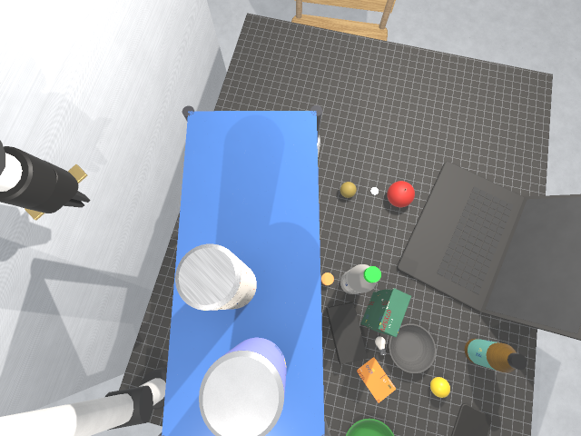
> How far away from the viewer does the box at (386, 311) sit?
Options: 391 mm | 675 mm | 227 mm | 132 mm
675 mm
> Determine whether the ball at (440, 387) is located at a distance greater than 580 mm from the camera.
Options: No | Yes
Yes
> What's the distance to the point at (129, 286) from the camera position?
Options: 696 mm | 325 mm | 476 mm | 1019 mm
1019 mm
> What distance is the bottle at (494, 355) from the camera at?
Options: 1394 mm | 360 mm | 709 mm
709 mm
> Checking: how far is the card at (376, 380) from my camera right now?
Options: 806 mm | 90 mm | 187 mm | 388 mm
806 mm
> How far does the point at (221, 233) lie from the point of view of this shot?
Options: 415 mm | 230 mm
415 mm
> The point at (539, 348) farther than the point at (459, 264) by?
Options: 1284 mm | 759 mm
759 mm
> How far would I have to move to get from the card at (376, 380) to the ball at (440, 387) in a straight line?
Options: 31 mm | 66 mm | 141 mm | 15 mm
141 mm
